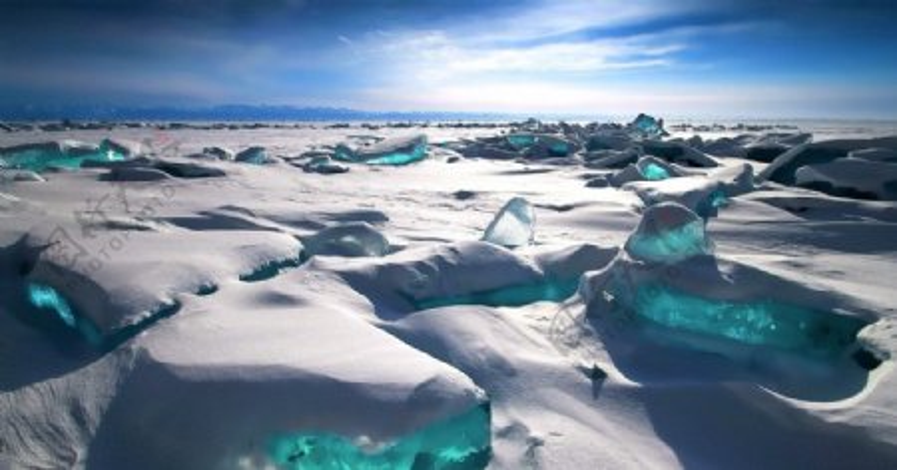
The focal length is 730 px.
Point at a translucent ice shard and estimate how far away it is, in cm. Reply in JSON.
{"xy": [748, 321], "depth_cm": 342.3}
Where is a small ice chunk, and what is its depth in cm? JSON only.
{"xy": [668, 235], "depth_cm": 384.9}
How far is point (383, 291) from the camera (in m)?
3.710
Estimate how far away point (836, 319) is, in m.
3.337
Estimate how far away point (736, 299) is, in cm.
346.7
